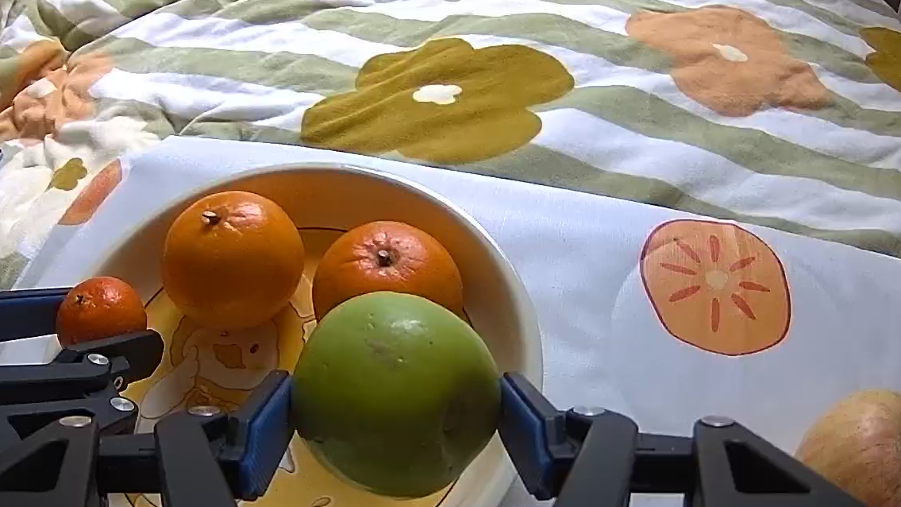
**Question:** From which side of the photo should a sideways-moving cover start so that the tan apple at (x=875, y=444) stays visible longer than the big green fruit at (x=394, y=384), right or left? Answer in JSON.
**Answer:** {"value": "left"}

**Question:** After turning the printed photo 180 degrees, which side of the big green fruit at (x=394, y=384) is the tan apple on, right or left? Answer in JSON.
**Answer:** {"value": "left"}

